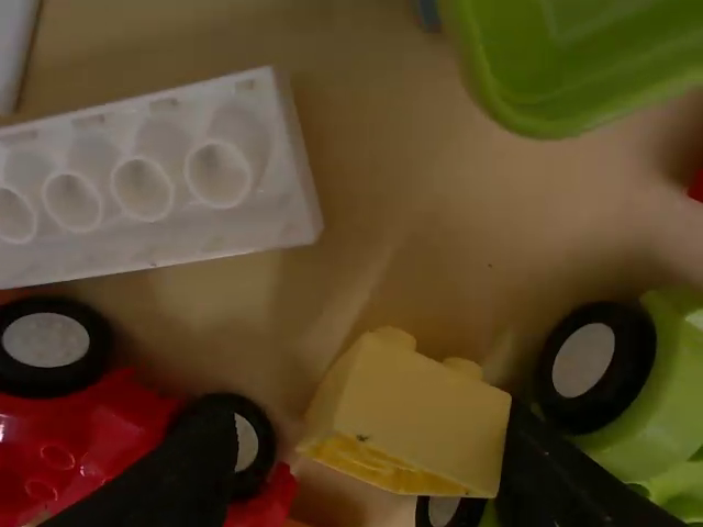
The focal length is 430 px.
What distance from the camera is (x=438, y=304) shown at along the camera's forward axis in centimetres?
9.9

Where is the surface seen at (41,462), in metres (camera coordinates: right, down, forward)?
(-0.075, 0.046, 0.100)

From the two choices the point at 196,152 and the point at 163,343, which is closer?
the point at 196,152

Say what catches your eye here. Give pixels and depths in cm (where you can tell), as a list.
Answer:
- pale yellow block (412, 412)
- white brick (155, 181): 8.5 cm

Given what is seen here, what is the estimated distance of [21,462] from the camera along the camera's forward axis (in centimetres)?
10.1

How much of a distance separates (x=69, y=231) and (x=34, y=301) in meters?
0.025

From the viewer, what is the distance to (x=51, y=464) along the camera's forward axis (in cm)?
9.9

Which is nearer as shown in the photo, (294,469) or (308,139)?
(308,139)

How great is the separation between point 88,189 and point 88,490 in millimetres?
71

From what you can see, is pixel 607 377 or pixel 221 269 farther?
pixel 221 269

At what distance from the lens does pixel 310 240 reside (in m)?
0.087

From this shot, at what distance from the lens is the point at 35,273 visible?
0.096 meters

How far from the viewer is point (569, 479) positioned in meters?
0.060

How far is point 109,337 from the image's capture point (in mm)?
108

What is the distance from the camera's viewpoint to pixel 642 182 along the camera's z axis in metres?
0.083

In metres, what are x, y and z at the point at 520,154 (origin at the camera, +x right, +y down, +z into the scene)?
(0.031, -0.022, 0.084)

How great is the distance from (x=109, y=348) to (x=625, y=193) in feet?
0.404

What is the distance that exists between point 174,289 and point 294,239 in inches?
1.55
